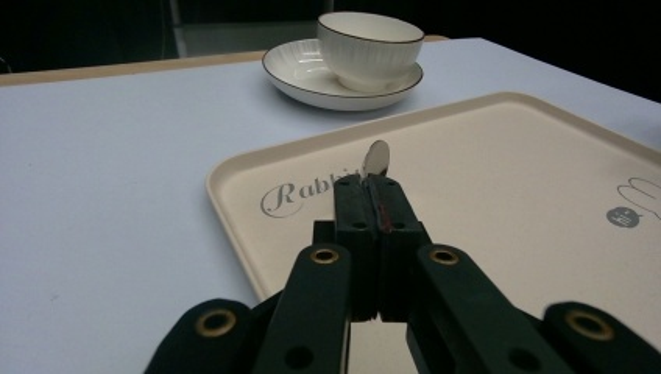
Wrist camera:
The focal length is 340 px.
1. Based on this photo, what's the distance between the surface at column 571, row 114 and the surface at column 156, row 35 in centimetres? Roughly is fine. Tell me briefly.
It comes to 163 centimetres.
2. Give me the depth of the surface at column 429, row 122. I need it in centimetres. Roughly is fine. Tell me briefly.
About 35 centimetres.
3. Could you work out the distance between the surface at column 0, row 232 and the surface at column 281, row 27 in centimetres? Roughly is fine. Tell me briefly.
~176 centimetres
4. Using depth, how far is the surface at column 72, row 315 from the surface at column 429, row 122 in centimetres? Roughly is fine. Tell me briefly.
About 32 centimetres apart.
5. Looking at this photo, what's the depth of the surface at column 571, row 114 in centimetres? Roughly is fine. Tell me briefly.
Roughly 36 centimetres from the viewpoint.
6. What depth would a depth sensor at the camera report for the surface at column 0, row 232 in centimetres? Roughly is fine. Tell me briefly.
Close to 20 centimetres.
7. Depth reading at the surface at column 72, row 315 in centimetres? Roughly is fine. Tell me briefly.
Roughly 17 centimetres.
